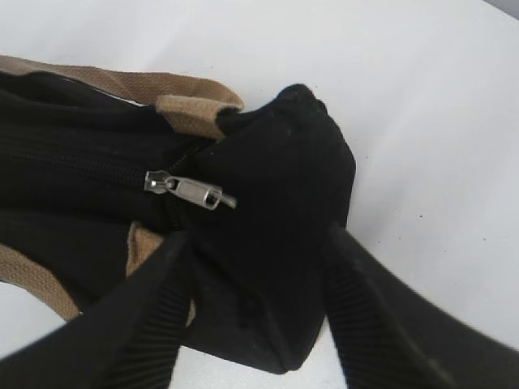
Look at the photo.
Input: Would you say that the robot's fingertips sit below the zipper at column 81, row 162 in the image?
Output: yes
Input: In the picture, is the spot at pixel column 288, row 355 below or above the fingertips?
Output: below
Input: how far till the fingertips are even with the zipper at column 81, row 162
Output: 5.4 centimetres
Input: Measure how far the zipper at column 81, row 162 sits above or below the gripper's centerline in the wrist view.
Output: 1.2 centimetres up
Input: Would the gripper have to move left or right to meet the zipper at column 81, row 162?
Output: left
